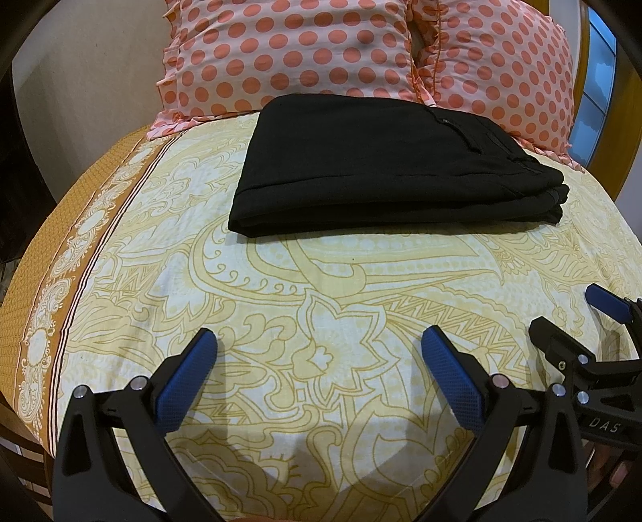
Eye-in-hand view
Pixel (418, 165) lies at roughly 17.2 centimeters from the camera.
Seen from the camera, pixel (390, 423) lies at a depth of 8.8 centimeters.
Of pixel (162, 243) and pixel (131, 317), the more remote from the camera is pixel (162, 243).
